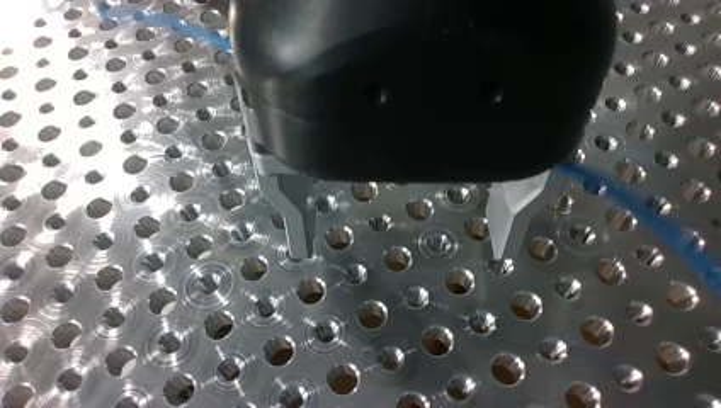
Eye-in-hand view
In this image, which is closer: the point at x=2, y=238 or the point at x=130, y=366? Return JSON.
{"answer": "point at x=130, y=366"}

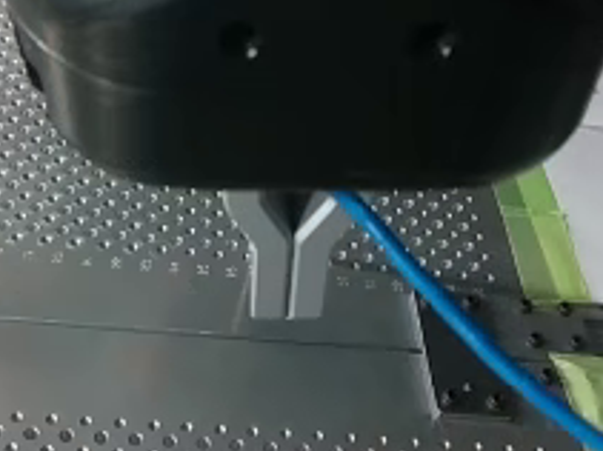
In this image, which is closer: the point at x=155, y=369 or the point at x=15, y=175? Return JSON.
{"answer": "point at x=155, y=369"}

